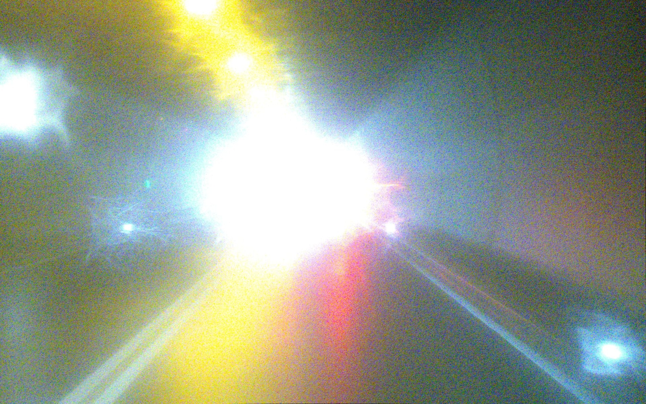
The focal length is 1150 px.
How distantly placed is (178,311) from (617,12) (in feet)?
19.8

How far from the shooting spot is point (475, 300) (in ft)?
46.6

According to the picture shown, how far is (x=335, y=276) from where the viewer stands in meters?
26.8

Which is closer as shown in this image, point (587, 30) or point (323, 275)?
point (587, 30)

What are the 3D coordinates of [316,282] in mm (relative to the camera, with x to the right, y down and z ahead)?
(-92, 1956, 26716)

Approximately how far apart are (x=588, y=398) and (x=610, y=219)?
6500 millimetres

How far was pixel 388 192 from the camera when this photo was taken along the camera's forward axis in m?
26.8

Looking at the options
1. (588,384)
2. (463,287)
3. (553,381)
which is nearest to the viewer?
(588,384)

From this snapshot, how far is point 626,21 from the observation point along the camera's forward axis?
13177 mm

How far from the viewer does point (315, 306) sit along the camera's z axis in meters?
26.7

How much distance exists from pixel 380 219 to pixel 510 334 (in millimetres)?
15582

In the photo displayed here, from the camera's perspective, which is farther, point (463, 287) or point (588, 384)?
point (463, 287)

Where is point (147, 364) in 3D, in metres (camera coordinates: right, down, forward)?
(-1.44, 1.37, 9.56)

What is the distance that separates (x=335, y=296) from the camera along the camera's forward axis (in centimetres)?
2670

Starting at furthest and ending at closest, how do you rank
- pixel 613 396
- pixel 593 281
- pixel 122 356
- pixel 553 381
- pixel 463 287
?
1. pixel 463 287
2. pixel 593 281
3. pixel 122 356
4. pixel 553 381
5. pixel 613 396

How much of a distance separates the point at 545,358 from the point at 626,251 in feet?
13.4

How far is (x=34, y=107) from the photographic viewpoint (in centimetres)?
2496

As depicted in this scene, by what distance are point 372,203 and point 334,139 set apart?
174 centimetres

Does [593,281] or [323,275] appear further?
[323,275]

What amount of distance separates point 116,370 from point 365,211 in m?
17.9

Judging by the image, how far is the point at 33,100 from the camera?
25.1 m

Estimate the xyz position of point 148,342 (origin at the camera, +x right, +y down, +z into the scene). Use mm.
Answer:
(-1582, 1317, 10554)

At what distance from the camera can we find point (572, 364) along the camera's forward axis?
9344 millimetres
